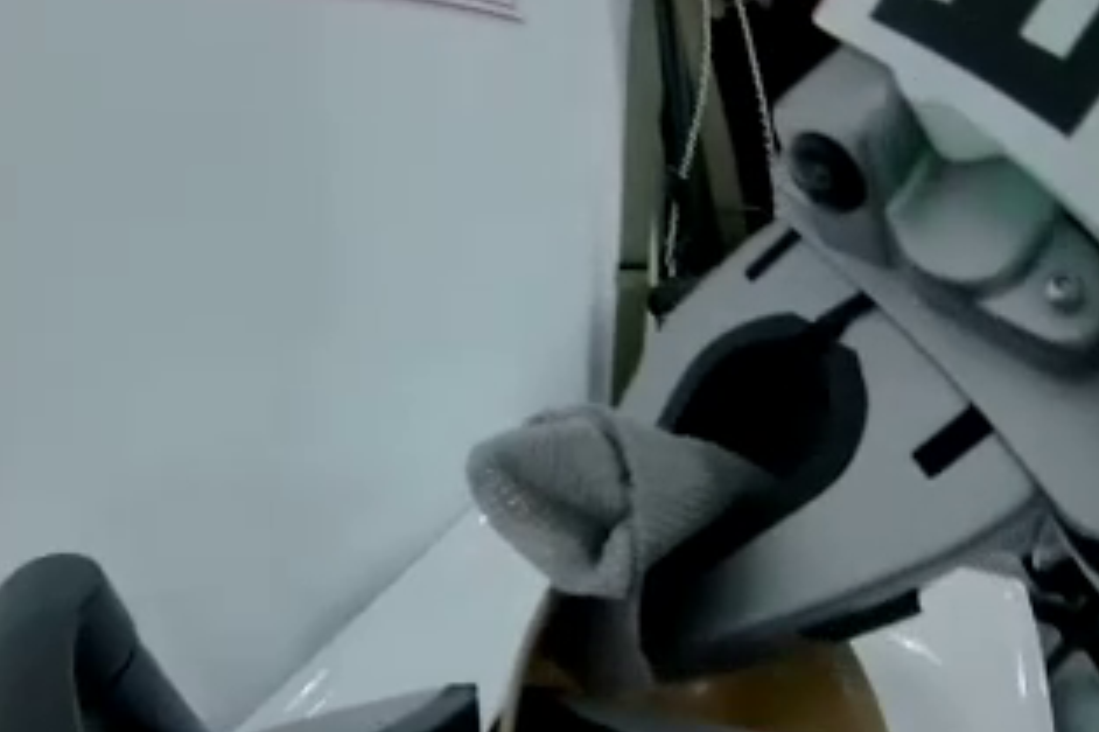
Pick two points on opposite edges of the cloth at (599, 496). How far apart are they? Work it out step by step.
Actual span ≈ 3.3 cm
Edges: (539, 571), (656, 427)
Span in the image = sqrt((656 - 539)^2 + (571 - 427)^2) = 186 px
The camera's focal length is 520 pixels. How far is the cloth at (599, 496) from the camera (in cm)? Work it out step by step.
Depth = focal length * actual span / span in the image = 520 * 3.3 / 186 = 9.2 cm
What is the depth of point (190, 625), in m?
0.251
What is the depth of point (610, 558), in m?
0.084
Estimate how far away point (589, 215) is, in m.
0.501
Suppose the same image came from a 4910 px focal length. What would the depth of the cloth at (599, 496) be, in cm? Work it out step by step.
Depth = focal length * actual span / span in the image = 4910 * 3.3 / 186 = 87.1 cm
